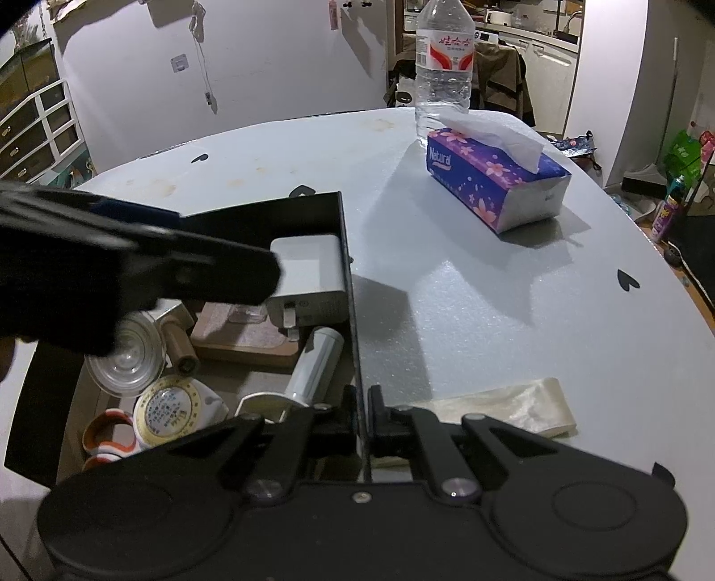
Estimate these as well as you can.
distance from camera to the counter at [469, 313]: 8.4 in.
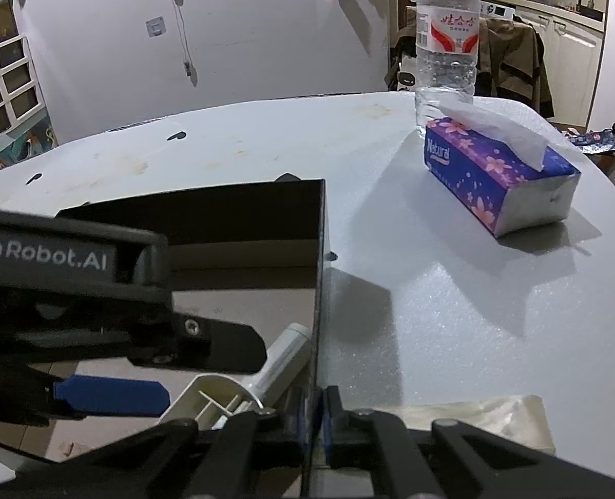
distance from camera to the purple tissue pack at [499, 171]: 9.9 in.
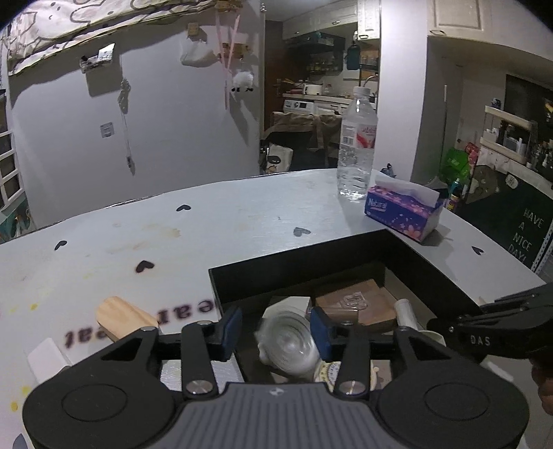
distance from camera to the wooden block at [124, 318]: 8.4 in.
